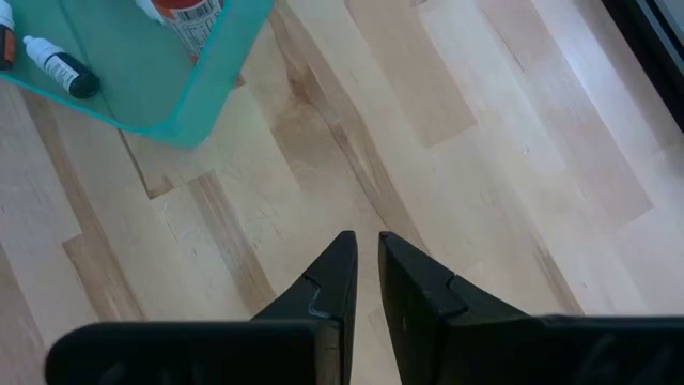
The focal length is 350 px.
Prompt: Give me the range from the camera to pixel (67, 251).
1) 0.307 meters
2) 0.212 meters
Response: 2

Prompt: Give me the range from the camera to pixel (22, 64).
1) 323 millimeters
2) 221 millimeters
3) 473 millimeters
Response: 2

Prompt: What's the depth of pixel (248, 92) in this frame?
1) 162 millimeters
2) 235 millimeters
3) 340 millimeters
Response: 2

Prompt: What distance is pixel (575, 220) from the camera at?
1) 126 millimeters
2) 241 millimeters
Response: 2

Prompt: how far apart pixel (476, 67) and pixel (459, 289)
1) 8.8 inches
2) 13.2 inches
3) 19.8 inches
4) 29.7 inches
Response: 1

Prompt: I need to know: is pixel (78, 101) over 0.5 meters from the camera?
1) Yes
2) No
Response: 2

